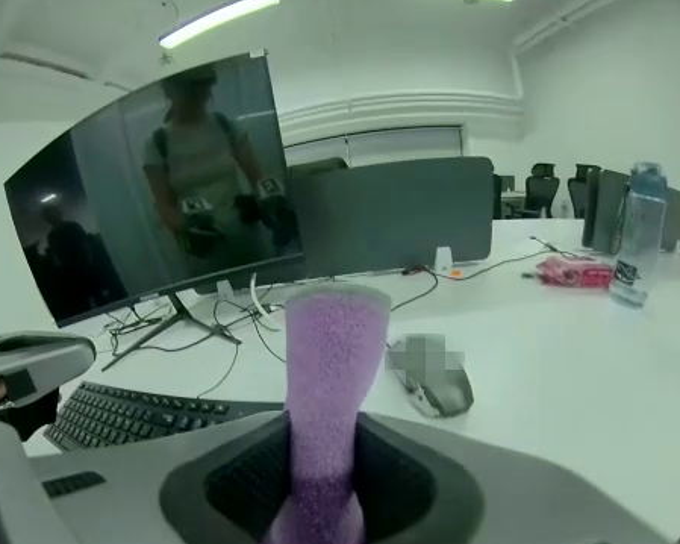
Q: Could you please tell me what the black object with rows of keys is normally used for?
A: It is normally used for typing text and commands into a computer.
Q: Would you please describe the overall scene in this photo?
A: The photo shows a white desk in an office, with a large dark monitor, a keyboard, a mouse and several loose cables on it. A gripper in the foreground holds a purple item, and a water bottle and a pink package sit on the right. Office chairs and a desk divider can be seen further back.
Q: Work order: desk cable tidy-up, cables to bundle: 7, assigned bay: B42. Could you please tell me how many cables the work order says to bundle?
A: The work order says to bundle 7 cables.
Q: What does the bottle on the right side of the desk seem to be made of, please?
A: Clear bluish plastic
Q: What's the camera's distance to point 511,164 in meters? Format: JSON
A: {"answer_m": 2.91}
